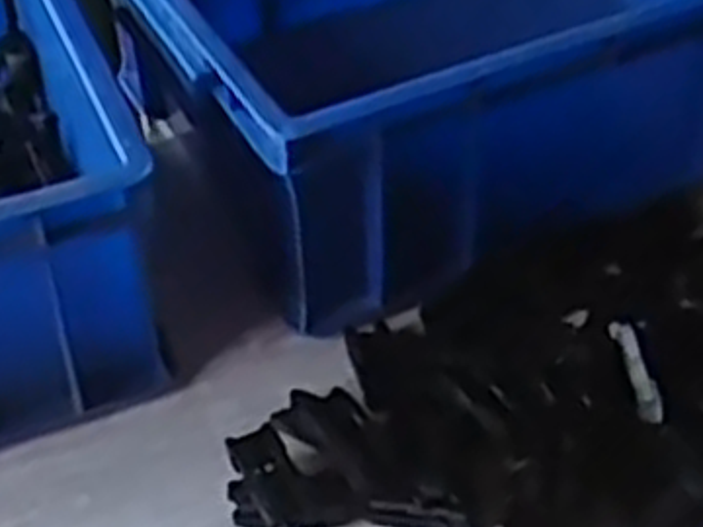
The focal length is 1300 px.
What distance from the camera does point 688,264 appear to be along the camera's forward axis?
0.626 m

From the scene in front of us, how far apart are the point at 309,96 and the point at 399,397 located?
305 mm

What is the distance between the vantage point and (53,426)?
22.79 inches

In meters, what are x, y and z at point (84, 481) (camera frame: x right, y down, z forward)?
(-0.111, 0.091, 0.559)

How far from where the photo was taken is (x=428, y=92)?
0.527 m

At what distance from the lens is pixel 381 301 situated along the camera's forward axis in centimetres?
60.8

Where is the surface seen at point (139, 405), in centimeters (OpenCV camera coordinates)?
(-9.4, 6.2, 59.0)

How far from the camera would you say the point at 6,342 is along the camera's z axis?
0.536 metres

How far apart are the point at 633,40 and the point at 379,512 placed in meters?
0.232

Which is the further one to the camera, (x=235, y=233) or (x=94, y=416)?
(x=235, y=233)

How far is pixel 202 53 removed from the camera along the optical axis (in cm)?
57.3

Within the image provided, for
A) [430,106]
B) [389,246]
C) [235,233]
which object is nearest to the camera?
[430,106]

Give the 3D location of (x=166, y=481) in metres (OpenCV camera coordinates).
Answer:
(-0.077, 0.090, 0.555)

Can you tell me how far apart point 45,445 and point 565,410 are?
0.224 meters

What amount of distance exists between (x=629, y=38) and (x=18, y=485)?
324 millimetres

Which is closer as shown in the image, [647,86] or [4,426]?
[4,426]

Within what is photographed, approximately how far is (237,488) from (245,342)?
0.096m

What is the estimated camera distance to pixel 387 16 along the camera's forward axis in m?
0.807

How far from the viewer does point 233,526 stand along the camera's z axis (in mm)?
534

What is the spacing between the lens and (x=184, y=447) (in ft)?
1.871

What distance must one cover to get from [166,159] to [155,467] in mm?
207

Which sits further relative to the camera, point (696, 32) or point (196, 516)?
point (696, 32)

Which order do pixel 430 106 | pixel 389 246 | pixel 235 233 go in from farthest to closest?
1. pixel 235 233
2. pixel 389 246
3. pixel 430 106
